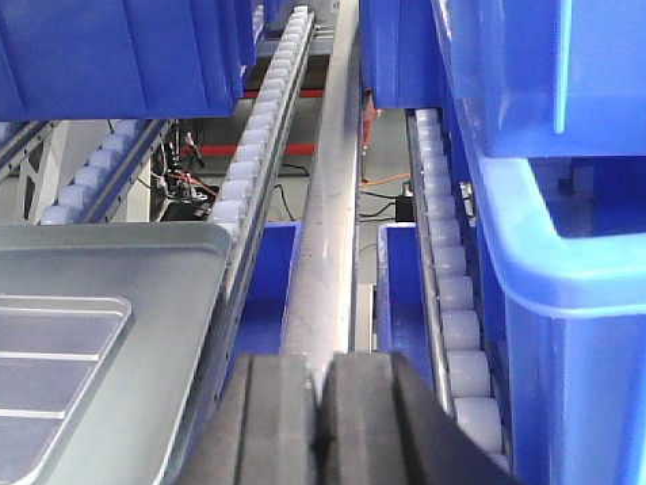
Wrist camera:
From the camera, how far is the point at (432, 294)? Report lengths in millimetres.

Approx. 446 mm

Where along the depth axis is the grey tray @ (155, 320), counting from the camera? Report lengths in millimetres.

Approx. 409 mm

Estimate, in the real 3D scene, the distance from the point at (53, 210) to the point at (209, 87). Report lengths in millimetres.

Approx. 202 mm

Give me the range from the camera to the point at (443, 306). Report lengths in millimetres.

Approx. 420 mm

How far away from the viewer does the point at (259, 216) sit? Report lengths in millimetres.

Approx. 561 mm

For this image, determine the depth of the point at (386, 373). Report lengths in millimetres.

Approx. 106 mm

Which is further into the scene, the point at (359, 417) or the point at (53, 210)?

The point at (53, 210)

